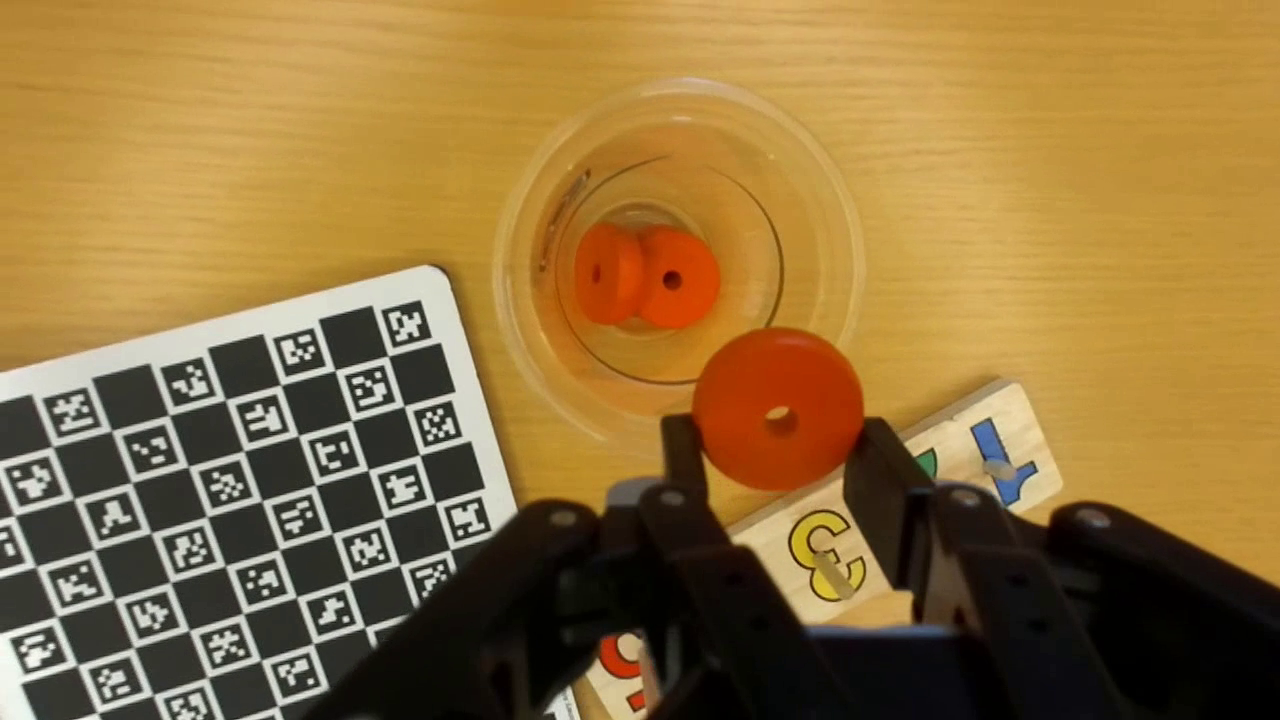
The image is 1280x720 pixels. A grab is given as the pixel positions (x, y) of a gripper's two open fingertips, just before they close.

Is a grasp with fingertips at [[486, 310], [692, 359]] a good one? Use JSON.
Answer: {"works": false, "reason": "slips"}

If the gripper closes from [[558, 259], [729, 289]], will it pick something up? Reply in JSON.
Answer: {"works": true}

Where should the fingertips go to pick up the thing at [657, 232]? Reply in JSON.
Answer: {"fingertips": [[637, 351], [649, 196]]}

